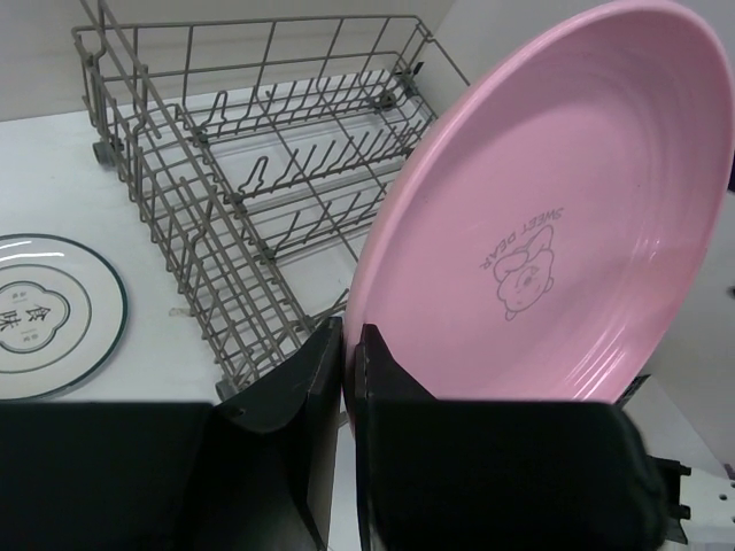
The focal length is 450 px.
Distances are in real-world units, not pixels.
Euclidean distance the spot at pixel (248,185) to the spot at pixel (422,266) = 49.1 centimeters
depth at the spot at pixel (248,185) = 60.1 centimeters
the spot at pixel (555,335)–the spot at pixel (418,131) distance = 61.3 centimeters
the spot at pixel (151,355) vs the spot at pixel (422,266) farther = The spot at pixel (151,355)
proximity winner the spot at pixel (501,88) vs the spot at pixel (555,335) = The spot at pixel (501,88)
